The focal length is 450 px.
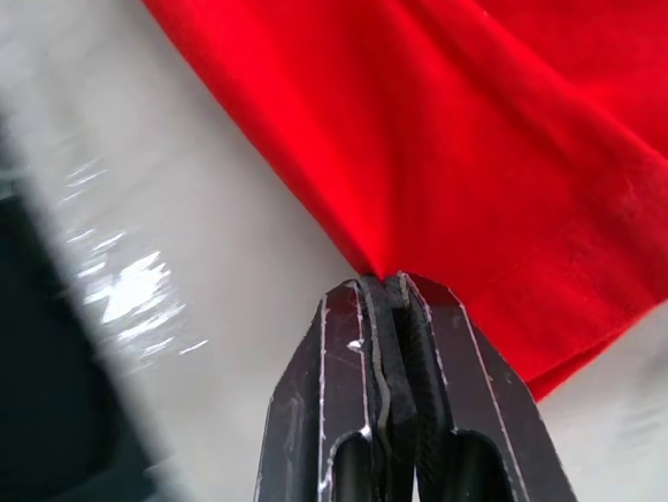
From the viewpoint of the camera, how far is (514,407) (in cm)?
6.1

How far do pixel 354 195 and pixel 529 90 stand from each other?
43mm

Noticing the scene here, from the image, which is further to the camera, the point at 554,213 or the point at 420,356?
the point at 554,213

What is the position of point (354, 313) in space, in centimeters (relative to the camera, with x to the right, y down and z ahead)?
(0.3, 1.0, 7.4)

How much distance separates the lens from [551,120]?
0.090m

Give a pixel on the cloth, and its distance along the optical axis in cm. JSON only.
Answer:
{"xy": [492, 119], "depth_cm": 9.5}

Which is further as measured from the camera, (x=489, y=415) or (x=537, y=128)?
(x=537, y=128)

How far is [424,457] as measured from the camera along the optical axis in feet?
0.204

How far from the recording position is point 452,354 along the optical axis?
6.6 centimetres

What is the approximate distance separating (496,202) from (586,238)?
0.064 feet

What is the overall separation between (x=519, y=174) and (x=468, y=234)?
0.64 inches

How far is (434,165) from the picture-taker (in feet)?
0.321

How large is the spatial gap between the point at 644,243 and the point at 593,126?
0.025 m

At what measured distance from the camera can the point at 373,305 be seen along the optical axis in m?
0.078

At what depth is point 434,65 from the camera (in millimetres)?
98

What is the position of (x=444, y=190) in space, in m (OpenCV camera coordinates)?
(0.024, -0.013, 0.097)

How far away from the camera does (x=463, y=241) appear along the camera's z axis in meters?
0.096

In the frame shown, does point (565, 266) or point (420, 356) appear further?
point (565, 266)
